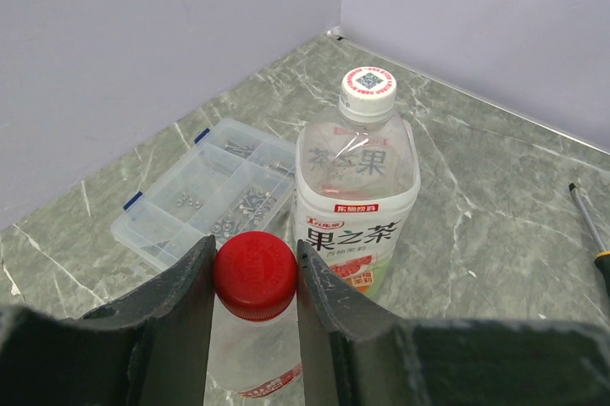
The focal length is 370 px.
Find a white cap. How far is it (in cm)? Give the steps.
Position in the image: (366, 105)
Edge pixels: (364, 123), (371, 66)
Size in the image = sqrt((371 - 364)^2 + (123 - 66)^2) = 57 px
Actual size ≈ 3.2 cm
Depth = focal length * actual size / size in the image = 370 * 3.2 / 57 = 20.8 cm
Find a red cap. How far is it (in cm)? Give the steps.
Position in the image: (256, 266)
Edge pixels: (255, 231), (255, 320)
Size in the image = 320 - 231 = 89 px
Actual size ≈ 3.2 cm
Depth = focal length * actual size / size in the image = 370 * 3.2 / 89 = 13.3 cm
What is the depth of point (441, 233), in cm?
39.7
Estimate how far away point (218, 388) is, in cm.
31.7
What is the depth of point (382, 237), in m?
0.255
